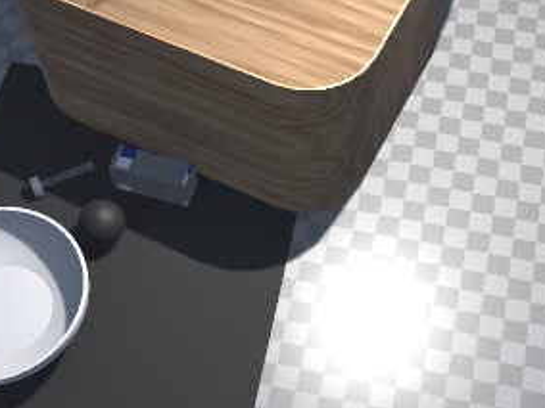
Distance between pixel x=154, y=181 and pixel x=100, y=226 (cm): 6.8
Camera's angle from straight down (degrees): 31
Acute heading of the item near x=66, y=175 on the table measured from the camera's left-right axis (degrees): 25
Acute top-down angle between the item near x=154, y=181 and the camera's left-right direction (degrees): 18
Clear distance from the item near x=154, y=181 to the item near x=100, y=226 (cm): 2.9
